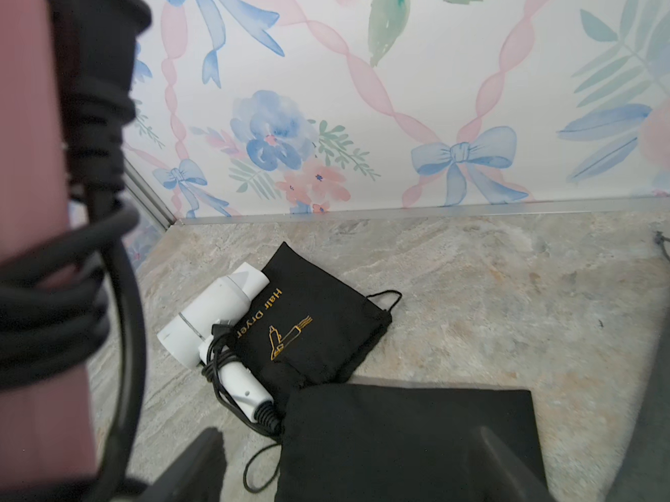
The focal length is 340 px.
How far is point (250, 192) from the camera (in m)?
0.675
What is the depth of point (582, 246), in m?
0.445
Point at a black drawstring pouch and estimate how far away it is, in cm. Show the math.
Pixel: (312, 328)
Endpoints: (275, 404), (335, 277)
Span in pixels = √((335 - 275)² + (404 - 277)²) = 140 px
Physical span ≈ 18.7 cm
Depth = focal length · physical span / span in pixels = 340 · 18.7 / 140 = 45.4 cm
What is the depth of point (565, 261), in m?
0.437
